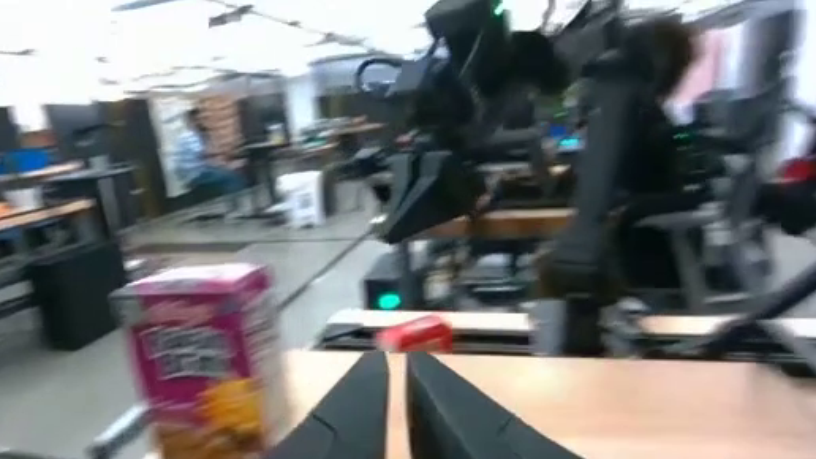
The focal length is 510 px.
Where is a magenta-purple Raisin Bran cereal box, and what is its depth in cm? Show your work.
Pixel: (198, 312)
Opposite edges: (141, 389), (279, 347)
Size in pixels = sqrt((279 - 141)^2 + (389 - 347)^2) = 144 px
Physical size ≈ 7.9 cm
Depth = focal length * physical size / size in pixels = 510 * 7.9 / 144 = 28.0 cm
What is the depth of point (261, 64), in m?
4.78
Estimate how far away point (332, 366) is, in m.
0.43
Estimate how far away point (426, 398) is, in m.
0.09
